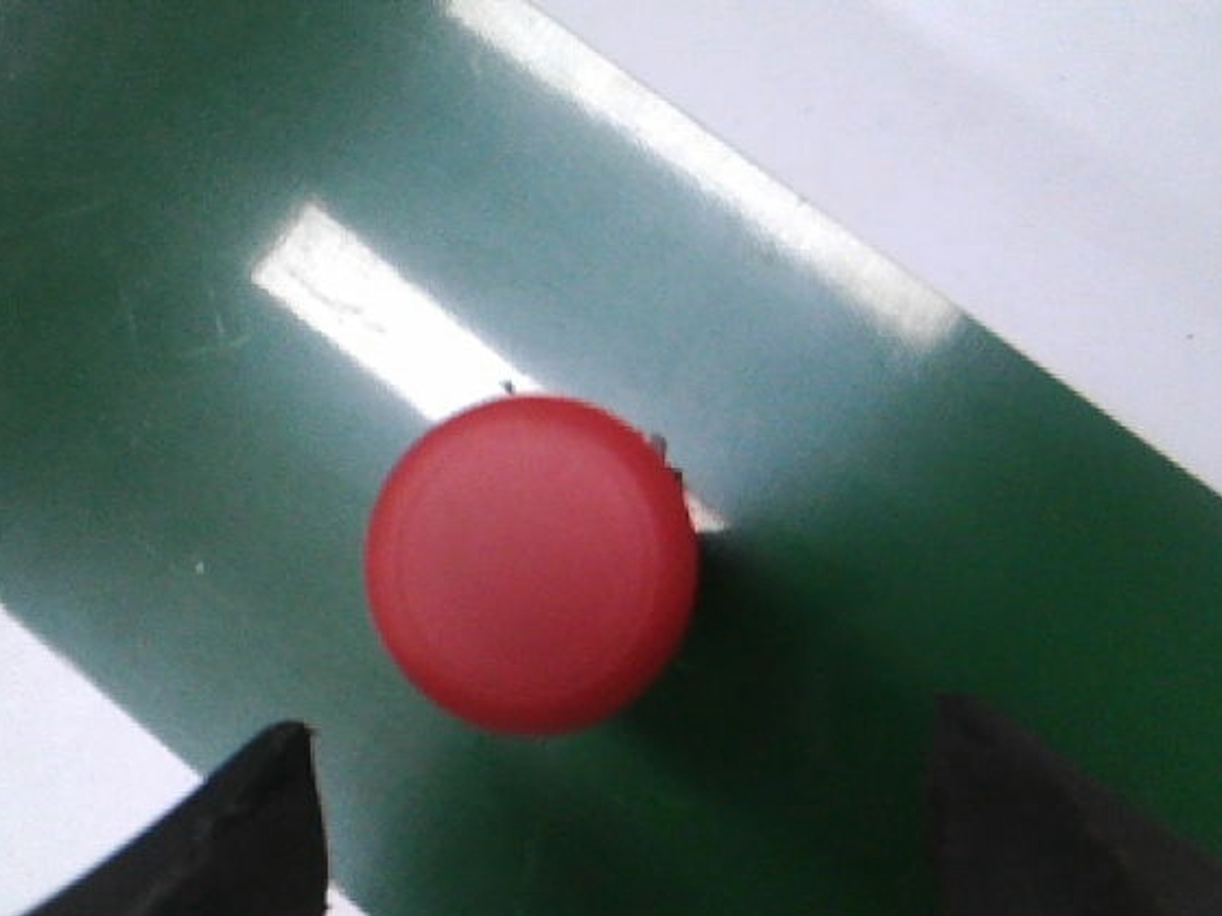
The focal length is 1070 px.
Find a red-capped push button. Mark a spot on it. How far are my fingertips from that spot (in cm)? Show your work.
Where the fingertips would meet: at (638, 794), depth ≈ 11.7 cm
Red-capped push button: at (527, 541), depth ≈ 11.1 cm
Ahead = object depth - fingertip depth = 11.1 - 11.7 = -0.6 cm
Right of the fingertips ≈ -1.2 cm
Down from the fingertips ≈ -2.8 cm
Total distance = sqrt(ahead^2 + right^2 + down^2) = sqrt((-0.6)^2 + (-1.2)^2 + (-2.8)^2) = 3.1 cm
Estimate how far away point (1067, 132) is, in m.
0.260
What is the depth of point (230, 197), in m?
0.202
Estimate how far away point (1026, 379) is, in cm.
18.9
